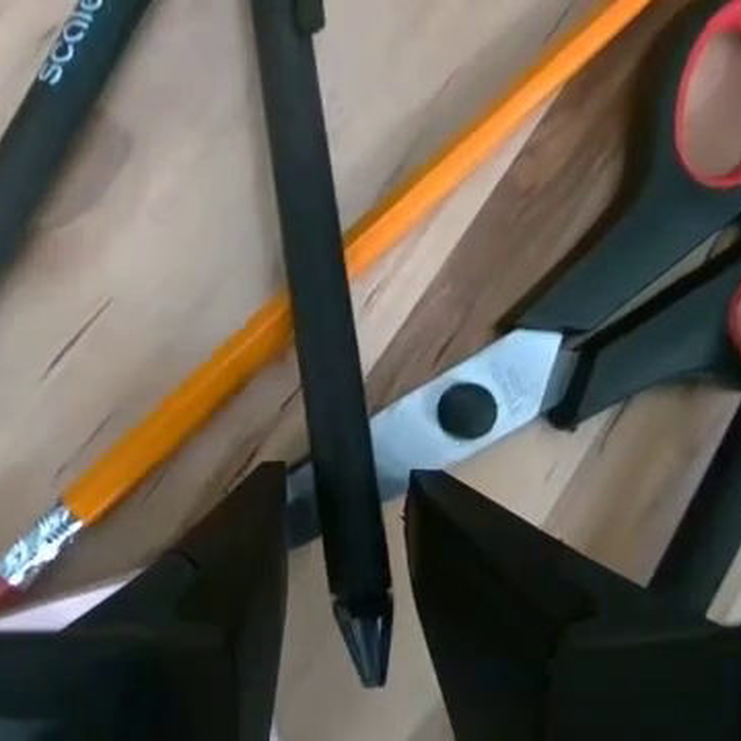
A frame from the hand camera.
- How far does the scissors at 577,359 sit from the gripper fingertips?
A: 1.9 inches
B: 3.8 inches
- A: 1.9 inches
